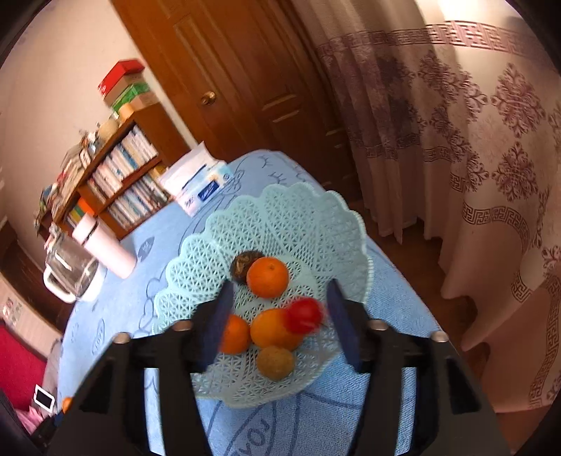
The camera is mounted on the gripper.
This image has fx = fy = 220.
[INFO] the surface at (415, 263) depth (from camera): 79 centimeters
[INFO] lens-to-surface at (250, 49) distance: 75 centimeters
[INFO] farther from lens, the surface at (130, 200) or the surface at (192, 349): The surface at (130, 200)
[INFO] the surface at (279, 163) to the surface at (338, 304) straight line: 35 centimeters
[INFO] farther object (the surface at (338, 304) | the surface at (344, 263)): The surface at (344, 263)
